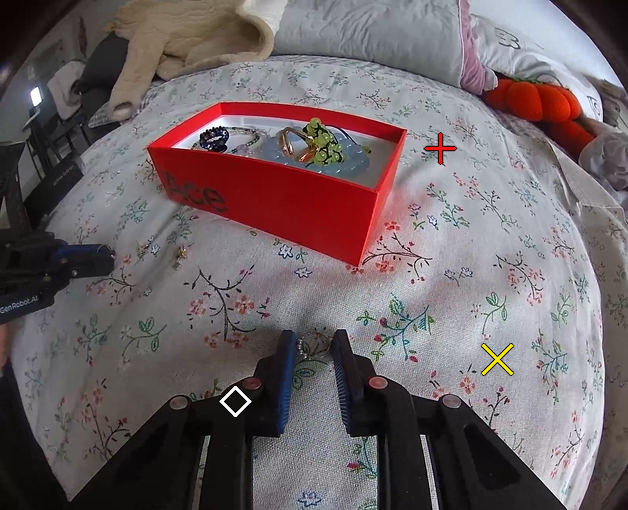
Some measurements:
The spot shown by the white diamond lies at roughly 66 mm from the camera.
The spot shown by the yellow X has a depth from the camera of 110 mm.
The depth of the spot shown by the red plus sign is 225 mm.
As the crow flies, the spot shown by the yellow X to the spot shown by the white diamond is 144 mm.
